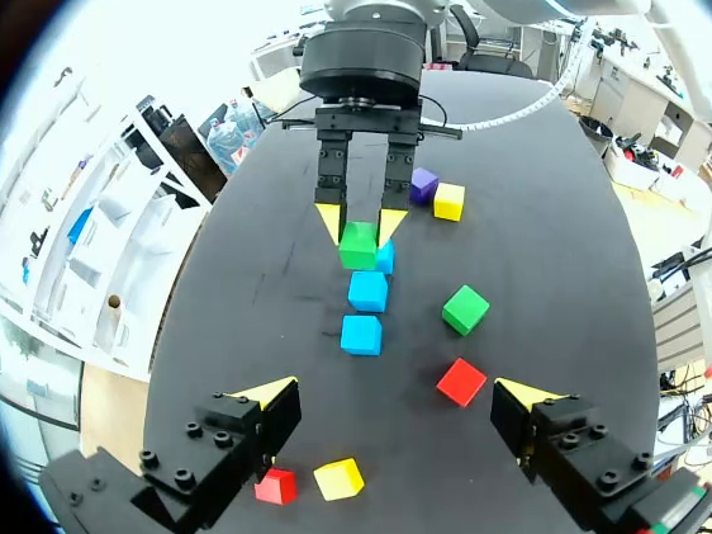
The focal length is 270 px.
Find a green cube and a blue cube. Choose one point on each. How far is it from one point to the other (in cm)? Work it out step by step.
Green cube: pixel (465, 310), depth ≈ 22.6 cm
Blue cube: pixel (361, 336), depth ≈ 22.7 cm
Offset across the image ≈ 9.3 cm
Depth offset = 22.7 − 22.6 = 0.1 cm
Distance = √(offset across the image² + depth offset²) = √(9.3² + 0.1²) = 9.3 cm
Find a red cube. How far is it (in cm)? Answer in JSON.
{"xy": [463, 381], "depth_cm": 20.1}
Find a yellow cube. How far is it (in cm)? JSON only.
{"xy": [338, 478], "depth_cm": 17.4}
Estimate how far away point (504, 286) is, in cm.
26.1
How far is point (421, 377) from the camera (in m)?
0.234
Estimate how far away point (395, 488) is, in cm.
19.0
